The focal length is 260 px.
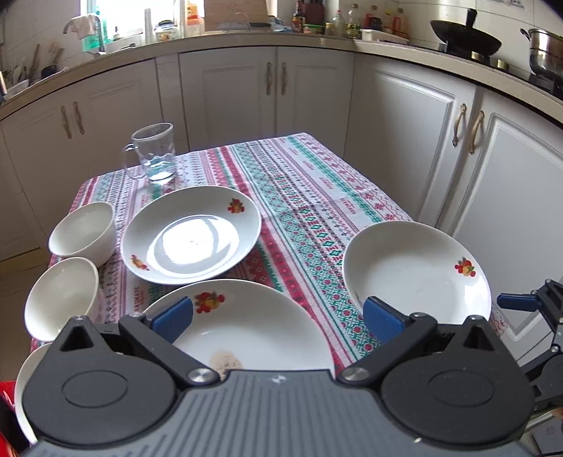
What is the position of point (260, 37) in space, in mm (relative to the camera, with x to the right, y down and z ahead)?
(-68, -735, 765)

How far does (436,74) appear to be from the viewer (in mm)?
610

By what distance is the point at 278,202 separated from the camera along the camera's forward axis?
0.40m

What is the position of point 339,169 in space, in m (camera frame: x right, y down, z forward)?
(0.114, -0.126, 0.480)

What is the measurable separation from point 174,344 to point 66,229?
251 millimetres

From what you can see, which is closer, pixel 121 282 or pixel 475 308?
pixel 475 308

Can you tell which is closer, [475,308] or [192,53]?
[475,308]

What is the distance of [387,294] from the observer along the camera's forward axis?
265 mm

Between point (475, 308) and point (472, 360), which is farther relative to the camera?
point (475, 308)

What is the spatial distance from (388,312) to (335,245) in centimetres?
22.5

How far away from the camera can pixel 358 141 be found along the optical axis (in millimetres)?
1150

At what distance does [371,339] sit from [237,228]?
0.704ft

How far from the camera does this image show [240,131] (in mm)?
1039

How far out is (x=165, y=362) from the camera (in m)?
0.06

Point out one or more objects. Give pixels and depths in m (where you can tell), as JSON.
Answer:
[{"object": "bench", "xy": [306, 197], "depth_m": 0.414}, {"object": "glass mug", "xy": [153, 153]}]

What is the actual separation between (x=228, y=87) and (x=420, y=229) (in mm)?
908

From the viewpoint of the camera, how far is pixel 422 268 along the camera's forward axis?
11.46 inches

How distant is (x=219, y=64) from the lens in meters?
0.82
